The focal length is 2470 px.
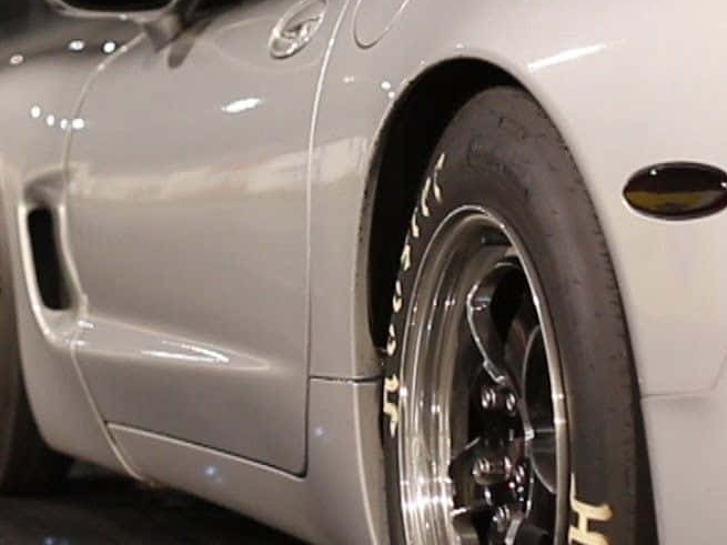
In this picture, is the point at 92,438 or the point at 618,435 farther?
the point at 92,438

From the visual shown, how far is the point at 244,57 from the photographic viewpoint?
4.50 metres

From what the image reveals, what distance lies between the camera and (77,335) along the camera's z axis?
5.39 m

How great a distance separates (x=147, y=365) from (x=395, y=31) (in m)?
1.39

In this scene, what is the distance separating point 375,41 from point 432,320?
46 centimetres

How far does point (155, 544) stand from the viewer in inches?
226

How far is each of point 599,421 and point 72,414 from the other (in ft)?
8.74

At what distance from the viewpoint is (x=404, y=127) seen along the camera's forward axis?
12.3 ft

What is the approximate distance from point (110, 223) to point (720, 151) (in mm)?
2446

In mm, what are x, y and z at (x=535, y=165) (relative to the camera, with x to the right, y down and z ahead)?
(221, -138, 3221)

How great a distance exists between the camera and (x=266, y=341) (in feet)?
14.0

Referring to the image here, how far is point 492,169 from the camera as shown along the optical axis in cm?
335

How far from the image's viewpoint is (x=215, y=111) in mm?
4518

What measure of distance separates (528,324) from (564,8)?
1.72 feet

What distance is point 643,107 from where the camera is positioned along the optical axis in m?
3.01

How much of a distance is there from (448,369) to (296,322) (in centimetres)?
49

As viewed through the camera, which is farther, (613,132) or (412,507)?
(412,507)

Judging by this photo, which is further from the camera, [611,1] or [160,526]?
[160,526]

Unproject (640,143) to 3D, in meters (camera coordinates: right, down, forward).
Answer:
(0.33, -0.15, 3.00)

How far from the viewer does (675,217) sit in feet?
9.60

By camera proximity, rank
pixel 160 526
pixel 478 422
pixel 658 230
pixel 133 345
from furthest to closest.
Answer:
pixel 160 526
pixel 133 345
pixel 478 422
pixel 658 230

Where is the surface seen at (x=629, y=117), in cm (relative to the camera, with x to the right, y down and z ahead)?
(32, -19, 303)

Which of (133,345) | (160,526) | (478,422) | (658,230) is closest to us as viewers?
(658,230)
